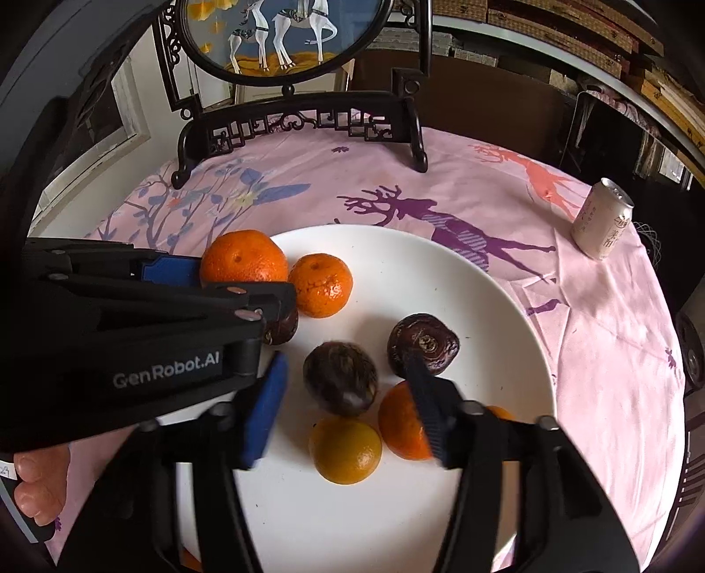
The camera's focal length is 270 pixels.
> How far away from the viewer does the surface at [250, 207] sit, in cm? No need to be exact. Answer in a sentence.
The camera is separated from the surface at [250, 207] by 28 cm.
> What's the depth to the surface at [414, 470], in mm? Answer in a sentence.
The surface at [414, 470] has a depth from the camera of 124 mm.
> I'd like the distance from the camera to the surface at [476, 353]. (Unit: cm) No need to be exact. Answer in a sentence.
The surface at [476, 353] appears at a camera distance of 16 cm.
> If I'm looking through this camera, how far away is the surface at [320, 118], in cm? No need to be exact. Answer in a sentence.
The camera is separated from the surface at [320, 118] by 35 cm.
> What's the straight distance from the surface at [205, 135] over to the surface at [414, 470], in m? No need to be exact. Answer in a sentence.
The surface at [414, 470] lies at a distance from the surface at [205, 135] of about 0.50 m.
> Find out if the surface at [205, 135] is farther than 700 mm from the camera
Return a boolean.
False
